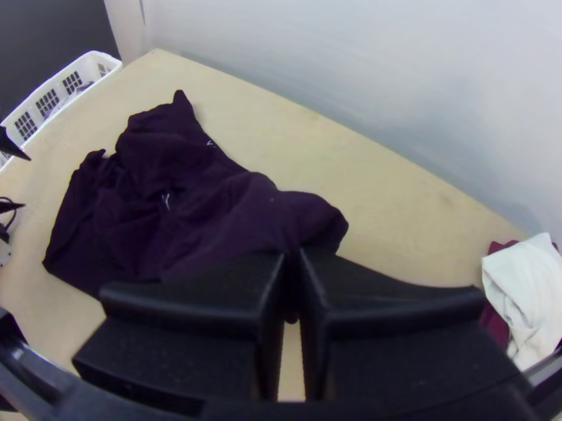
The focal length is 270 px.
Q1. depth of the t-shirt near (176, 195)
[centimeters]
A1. It's 38.3 cm away.

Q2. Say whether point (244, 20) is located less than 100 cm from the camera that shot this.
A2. Yes

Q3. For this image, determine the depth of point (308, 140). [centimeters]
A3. About 46.6 cm from the camera.

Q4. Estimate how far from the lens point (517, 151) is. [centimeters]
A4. It's 37.3 cm away.

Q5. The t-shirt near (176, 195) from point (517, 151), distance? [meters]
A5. Around 0.636 m.

